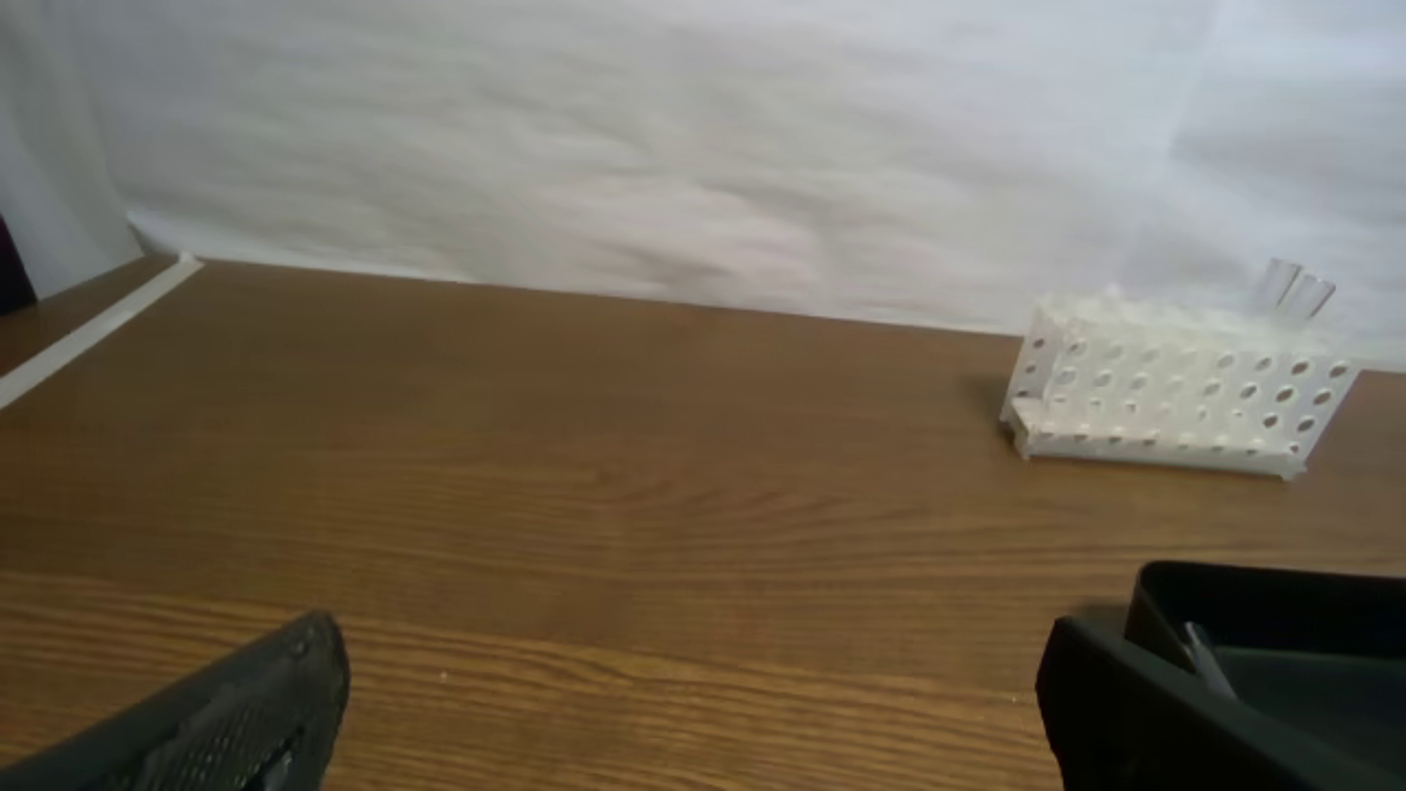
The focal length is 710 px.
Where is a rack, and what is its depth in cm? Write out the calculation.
Position in the image: (1178, 394)
Edge pixels: (1174, 462), (1186, 309)
Size in pixels = √((1186 − 1174)² + (462 − 309)²) = 153 px
Physical size ≈ 9.9 cm
Distance from the camera = focal length × physical size / size in pixels = 710 × 9.9 / 153 = 45.9 cm
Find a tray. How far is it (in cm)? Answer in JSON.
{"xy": [1288, 598], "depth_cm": 31.8}
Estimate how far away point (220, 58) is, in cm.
57.6
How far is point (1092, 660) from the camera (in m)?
0.082
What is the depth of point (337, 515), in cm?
37.4
